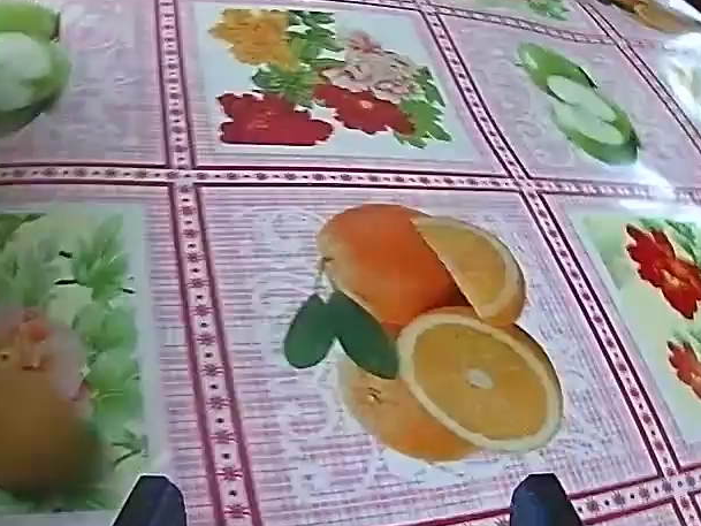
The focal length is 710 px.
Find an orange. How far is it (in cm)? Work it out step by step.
Pixel: (480, 379)
Opposite edges: (398, 349), (562, 411)
Apparent size = √((562 − 398)² + (411 − 349)²) = 175 px
Physical size ≈ 5.0 cm
Distance from the camera = focal length × physical size ÷ apparent size = 710 × 5.0 ÷ 175 = 20.3 cm
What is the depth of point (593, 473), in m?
0.182
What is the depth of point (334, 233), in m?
0.221
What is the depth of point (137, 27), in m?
0.274
